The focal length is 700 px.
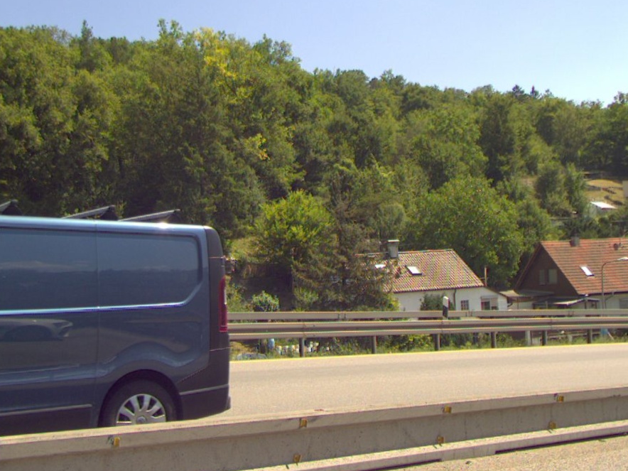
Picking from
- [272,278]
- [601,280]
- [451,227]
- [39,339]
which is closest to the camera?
[39,339]

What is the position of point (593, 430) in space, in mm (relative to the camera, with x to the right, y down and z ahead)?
(2791, 1906, 7328)

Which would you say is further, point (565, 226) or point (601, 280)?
point (565, 226)

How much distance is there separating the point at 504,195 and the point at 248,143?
29544mm

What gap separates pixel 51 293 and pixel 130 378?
0.93 m

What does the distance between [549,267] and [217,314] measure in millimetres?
62494

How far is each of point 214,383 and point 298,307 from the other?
1098 mm

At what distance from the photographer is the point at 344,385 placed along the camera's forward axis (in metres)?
10.1

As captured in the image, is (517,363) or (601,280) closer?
(517,363)

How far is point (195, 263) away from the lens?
594 cm

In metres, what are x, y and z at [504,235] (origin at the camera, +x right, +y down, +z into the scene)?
(17.71, 0.08, 68.72)

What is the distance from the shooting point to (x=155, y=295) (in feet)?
18.7

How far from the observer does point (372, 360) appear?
13.2 m

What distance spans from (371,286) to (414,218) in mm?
27624

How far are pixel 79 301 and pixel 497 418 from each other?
12.9ft

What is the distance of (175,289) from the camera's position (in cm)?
587

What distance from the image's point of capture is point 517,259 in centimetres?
7198

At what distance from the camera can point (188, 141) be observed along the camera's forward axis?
2918 inches

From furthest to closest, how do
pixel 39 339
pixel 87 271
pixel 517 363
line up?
pixel 517 363 → pixel 87 271 → pixel 39 339

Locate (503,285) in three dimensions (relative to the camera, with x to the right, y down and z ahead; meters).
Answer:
(17.41, 4.58, 67.64)

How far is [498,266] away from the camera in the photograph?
68502 mm

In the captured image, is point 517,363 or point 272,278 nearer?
point 272,278

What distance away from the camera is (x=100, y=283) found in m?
5.45
